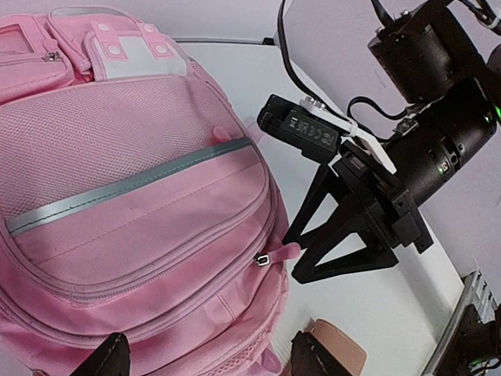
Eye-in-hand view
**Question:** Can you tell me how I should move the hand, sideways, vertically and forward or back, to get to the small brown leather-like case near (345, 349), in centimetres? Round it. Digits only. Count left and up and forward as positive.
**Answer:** -14, -17, 11

